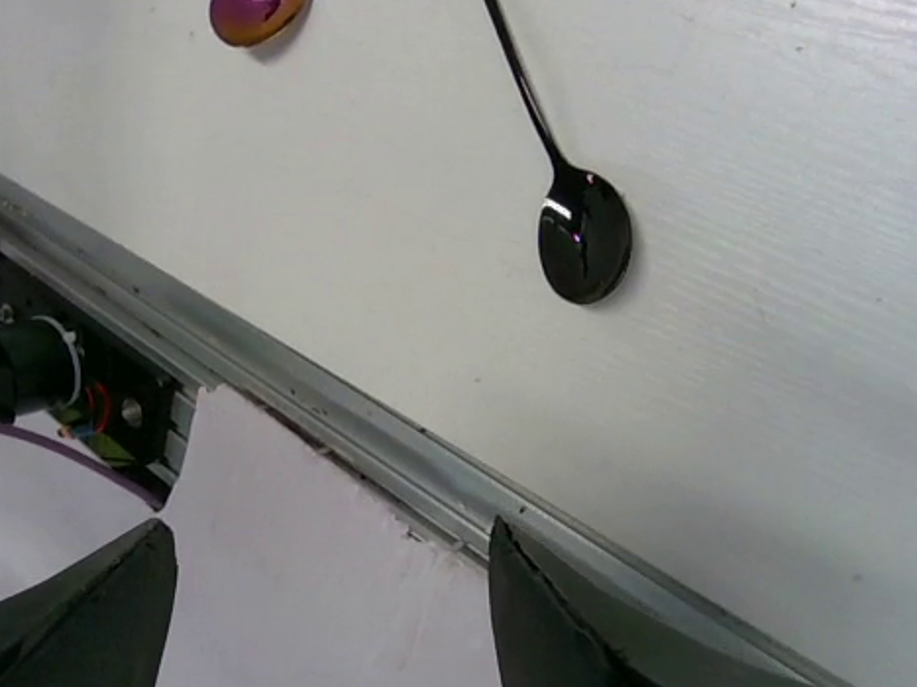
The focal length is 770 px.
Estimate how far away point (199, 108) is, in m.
0.42
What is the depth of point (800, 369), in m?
0.28
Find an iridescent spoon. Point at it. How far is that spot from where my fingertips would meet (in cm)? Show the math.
Where the fingertips would meet: at (331, 537), depth ~ 14.9 cm
Iridescent spoon: at (256, 2), depth ~ 35.0 cm
Ahead = object depth - fingertip depth = 35.0 - 14.9 = 20.1 cm
Right of the fingertips ~ -4.3 cm
Down from the fingertips ~ -22.3 cm
Total distance = sqrt(ahead**2 + right**2 + down**2) = sqrt(20.1**2 + (-4.3)**2 + (-22.3)**2) = 30.3 cm
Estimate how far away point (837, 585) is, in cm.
28.7
